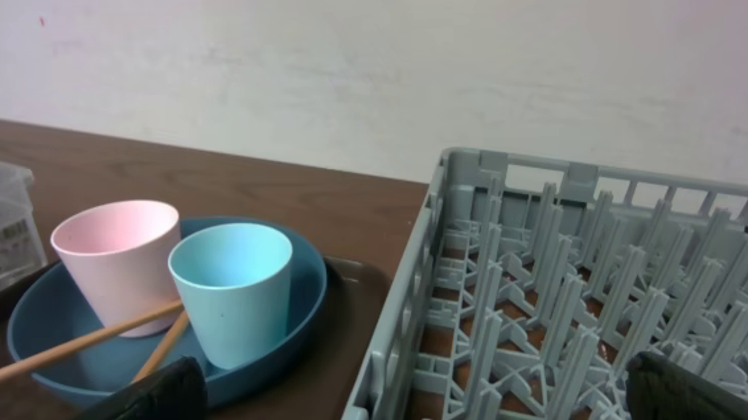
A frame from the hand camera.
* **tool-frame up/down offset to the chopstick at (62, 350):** 92 mm down
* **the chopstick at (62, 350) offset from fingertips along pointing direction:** 123 mm
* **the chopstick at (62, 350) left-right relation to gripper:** left
